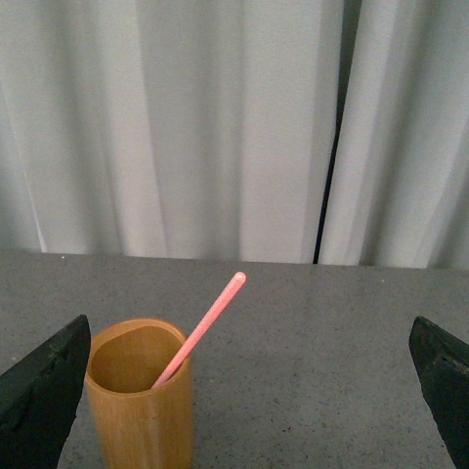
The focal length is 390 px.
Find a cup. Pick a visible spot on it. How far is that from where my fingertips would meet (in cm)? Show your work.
Where the fingertips would meet: at (241, 327), depth ≈ 10.0 cm
Cup: at (144, 424), depth ≈ 27.0 cm
Forward = object depth − fingertip depth = 27.0 − 10.0 = 17.0 cm
Right of the fingertips ≈ -5.5 cm
Down from the fingertips ≈ 10.7 cm
Straight-line distance = √(forward² + right² + down²) = √(17.0² + (-5.5)² + 10.7²) = 20.8 cm
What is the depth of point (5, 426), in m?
0.07
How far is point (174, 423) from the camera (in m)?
0.29
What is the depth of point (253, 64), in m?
0.50
